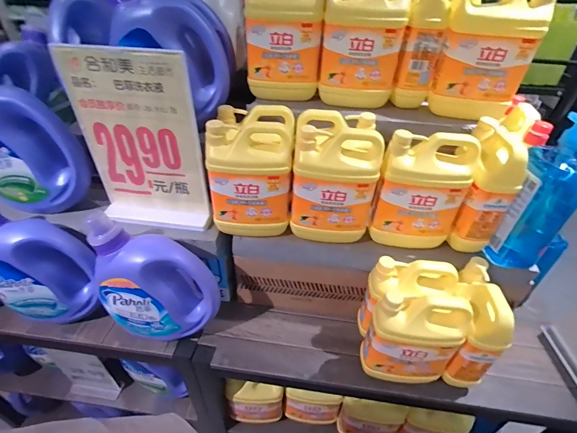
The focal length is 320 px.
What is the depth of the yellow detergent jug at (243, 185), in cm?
58.1
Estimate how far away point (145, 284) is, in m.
0.561
